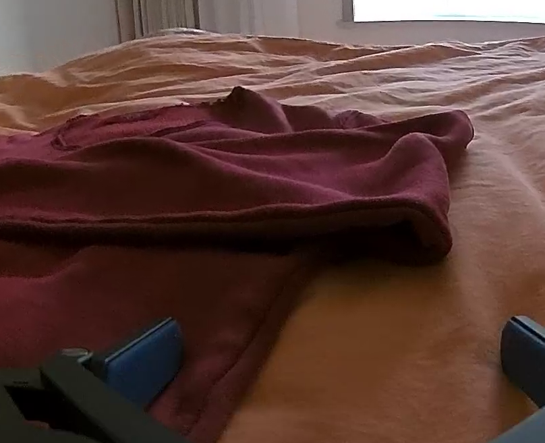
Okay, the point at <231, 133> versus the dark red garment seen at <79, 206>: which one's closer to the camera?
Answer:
the dark red garment seen at <79, 206>
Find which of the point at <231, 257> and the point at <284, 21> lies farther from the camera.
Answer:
the point at <284, 21>
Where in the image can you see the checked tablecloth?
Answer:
I can't tell, because I don't see any checked tablecloth.
